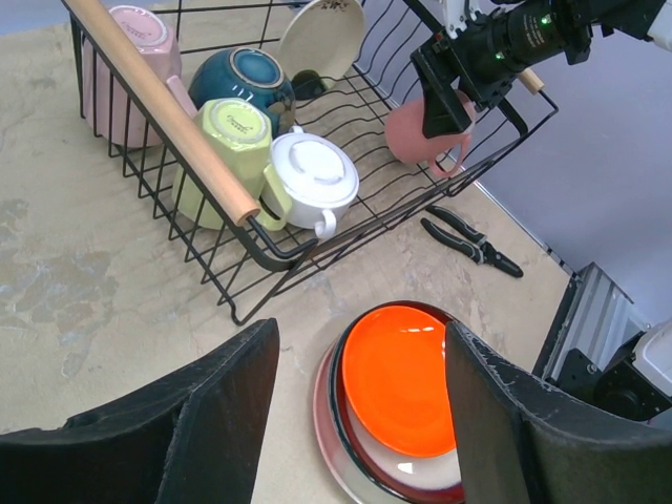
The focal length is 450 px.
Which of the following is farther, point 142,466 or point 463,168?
point 463,168

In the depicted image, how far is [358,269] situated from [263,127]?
0.693 feet

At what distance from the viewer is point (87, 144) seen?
0.488 metres

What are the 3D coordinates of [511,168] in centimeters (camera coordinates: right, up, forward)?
(29.8, 14.1, 73.9)

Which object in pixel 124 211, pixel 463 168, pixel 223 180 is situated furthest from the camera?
pixel 463 168

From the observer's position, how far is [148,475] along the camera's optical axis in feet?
0.226

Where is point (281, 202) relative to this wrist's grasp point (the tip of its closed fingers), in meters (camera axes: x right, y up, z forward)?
(-0.058, 0.072, 0.292)

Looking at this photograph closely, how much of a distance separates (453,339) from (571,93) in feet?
2.091

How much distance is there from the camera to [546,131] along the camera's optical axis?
67.1 cm

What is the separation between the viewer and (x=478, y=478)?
9.3cm

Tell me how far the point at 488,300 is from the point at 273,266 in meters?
0.381

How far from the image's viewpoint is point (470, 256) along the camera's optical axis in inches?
24.74

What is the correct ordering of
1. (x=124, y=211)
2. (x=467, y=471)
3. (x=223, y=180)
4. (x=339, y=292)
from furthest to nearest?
1. (x=339, y=292)
2. (x=124, y=211)
3. (x=223, y=180)
4. (x=467, y=471)

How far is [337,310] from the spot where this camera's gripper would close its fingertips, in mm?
360

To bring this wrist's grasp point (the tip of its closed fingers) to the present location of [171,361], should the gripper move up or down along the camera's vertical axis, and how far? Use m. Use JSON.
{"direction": "down", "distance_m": 0.072}

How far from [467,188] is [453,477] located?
1.452ft

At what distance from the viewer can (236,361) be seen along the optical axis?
108 millimetres

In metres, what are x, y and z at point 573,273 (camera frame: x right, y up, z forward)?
(0.411, -0.037, 0.742)

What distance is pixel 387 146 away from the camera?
2.215 ft

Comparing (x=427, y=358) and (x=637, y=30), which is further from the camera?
(x=427, y=358)

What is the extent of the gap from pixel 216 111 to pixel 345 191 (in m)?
0.159

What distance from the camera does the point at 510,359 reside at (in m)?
0.569

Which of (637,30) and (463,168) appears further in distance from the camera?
(463,168)

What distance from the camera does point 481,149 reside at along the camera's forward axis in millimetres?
714

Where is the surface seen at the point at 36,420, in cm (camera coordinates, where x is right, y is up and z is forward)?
(-22.2, -12.6, 35.9)

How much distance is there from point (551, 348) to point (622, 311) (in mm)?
202

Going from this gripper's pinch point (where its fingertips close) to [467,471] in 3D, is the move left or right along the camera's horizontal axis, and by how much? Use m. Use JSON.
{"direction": "right", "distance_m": 0.023}
